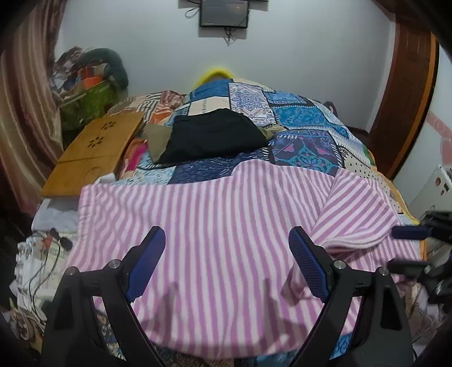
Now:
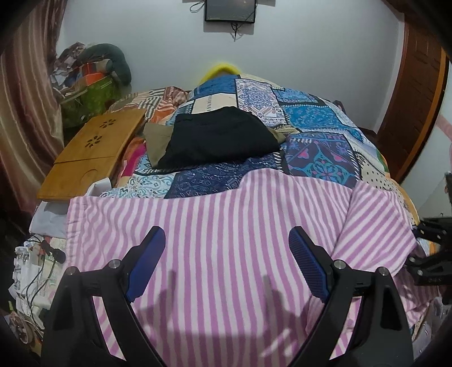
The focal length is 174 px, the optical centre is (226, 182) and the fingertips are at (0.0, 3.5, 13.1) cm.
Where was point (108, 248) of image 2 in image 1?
[119, 225]
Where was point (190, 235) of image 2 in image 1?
[189, 214]
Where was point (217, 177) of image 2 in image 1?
[212, 169]
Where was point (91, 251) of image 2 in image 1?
[102, 229]
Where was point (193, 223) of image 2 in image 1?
[192, 204]
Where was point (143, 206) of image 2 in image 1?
[149, 190]
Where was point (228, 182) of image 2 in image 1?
[221, 172]
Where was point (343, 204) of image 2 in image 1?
[324, 189]
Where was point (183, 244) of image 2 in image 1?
[184, 222]
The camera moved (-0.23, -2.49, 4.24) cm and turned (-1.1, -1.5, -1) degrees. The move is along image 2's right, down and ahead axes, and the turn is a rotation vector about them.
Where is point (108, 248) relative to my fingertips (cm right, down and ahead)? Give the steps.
Same point in image 1: (119, 225)
Lens distortion: too large to triangulate
Depth by eye ~ 15.8 cm
Right of the camera ~ -13.7 cm
Down from the camera ~ 7.6 cm
From the fingertips = (right, down, depth) - fingertips = (-13.7, 7.6, 15.8) - (0.0, 3.5, 13.1) = (-13.7, 4.1, 2.7) cm
Between the fingers? no
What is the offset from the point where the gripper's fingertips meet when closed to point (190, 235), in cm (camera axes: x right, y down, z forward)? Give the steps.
Same point in image 1: (189, 214)
Lens distortion: too large to triangulate
Depth by eye ~ 19.2 cm
Right of the camera ~ -4.1 cm
Down from the camera ~ 6.2 cm
From the fingertips = (right, down, depth) - fingertips = (-4.1, 6.2, 19.2) - (0.0, 3.5, 13.1) = (-4.1, 2.7, 6.1) cm
Between the fingers? no
